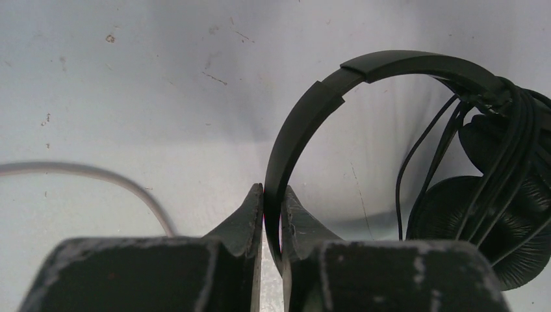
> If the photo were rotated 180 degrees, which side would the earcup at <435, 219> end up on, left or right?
left
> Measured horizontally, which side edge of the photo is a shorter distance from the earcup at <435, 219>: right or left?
right
